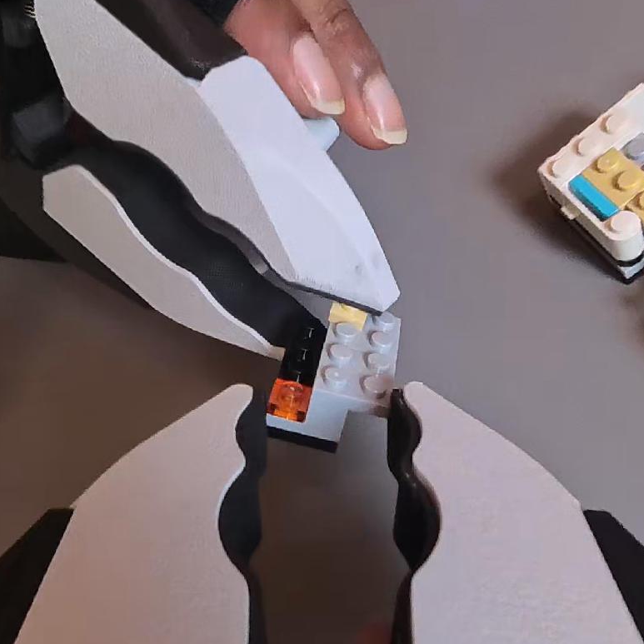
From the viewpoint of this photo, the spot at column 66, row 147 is 18.8cm away.
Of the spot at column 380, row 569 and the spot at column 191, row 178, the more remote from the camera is the spot at column 380, row 569.
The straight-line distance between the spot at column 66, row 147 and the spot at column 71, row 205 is 1.7cm.
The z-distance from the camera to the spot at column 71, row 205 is 18.1cm.
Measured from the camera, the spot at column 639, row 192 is 16.7cm away.
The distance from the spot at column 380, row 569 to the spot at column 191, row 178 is 11.1cm.
